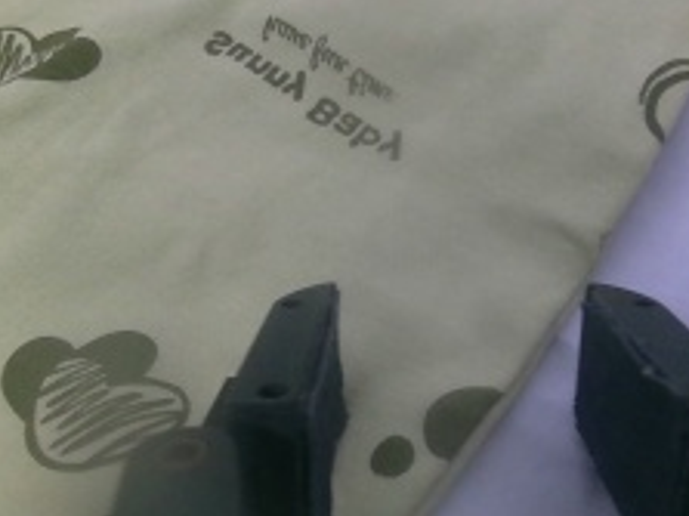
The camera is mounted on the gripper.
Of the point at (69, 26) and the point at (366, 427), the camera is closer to the point at (366, 427).
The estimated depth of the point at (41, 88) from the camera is 147 mm.
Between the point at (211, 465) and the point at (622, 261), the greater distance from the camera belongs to the point at (622, 261).
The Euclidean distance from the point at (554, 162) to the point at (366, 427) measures 59 mm.
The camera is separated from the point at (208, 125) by 139 mm.
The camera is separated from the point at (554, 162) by 121 mm.
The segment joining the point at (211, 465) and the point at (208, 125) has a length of 89 mm.
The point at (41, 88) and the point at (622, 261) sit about 122 mm from each other.
